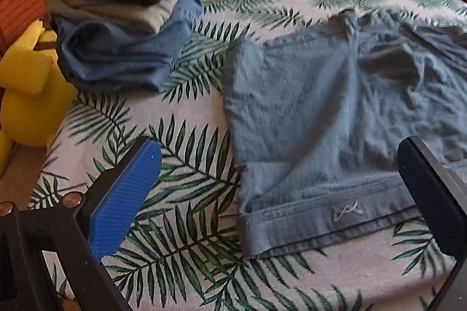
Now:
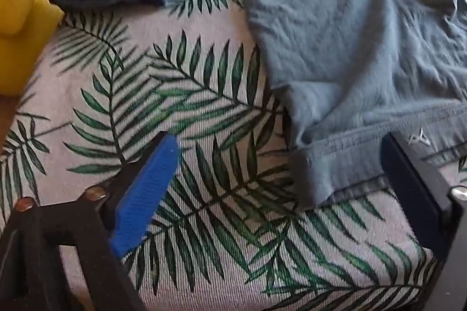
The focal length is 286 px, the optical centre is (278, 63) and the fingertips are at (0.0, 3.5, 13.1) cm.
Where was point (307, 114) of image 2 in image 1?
[251, 190]
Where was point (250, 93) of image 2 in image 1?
[219, 169]
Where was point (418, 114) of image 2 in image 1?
[356, 188]
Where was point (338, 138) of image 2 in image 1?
[274, 209]
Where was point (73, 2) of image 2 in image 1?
[85, 86]
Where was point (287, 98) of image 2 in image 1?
[241, 177]
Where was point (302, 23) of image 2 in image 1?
[268, 108]
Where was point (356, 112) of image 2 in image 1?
[294, 189]
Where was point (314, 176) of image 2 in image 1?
[251, 236]
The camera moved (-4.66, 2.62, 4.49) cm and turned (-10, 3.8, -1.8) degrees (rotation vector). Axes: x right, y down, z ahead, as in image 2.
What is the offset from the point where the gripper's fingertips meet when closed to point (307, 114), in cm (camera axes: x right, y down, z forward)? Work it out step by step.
Match in image 1: (251, 190)
Lens distortion: large, but it has little effect on this depth
Corrected for the turn = (251, 190) rotated by (10, -3.8, 1.8) degrees = (231, 134)
Parallax in x = 231 - 307 = -76 px
Pixels from centre = 231 - 278 = -47 px
Depth = (focal length × move right - pixels from centre × move ahead) / parallax = (286 × (-4.66) - (-47) × 4.49) / (-76) = (-1332.76 - (-211.03)) / (-76) = -1121.73 / (-76) = 14.8 cm
Right of the camera = (x - centre x) × depth / focal length = (307 - 278) × 14.8 / 286 = 1.5 cm
Down from the camera = (y - centre y) × depth / focal length = (114 - 63) × 14.8 / 286 = 2.6 cm
From the fingertips = (right, down, depth) - fingertips = (1.5, 2.6, 14.8) - (0.0, 3.5, 13.1) = (1.5, -0.9, 1.7) cm
Between the fingers? no
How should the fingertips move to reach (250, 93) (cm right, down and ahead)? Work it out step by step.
Match in image 1: (219, 169)
Lens distortion: too large to triangulate
Depth ≈ 17.9 cm
Right of the camera = (x - centre x) × depth / focal length = (250 - 278) × 17.9 / 286 = -1.8 cm
Down from the camera = (y - centre y) × depth / focal length = (93 - 63) × 17.9 / 286 = 1.9 cm
From the fingertips = (right, down, depth) - fingertips = (-1.8, 1.9, 17.9) - (0.0, 3.5, 13.1) = (-1.8, -1.6, 4.8) cm
Between the fingers? no
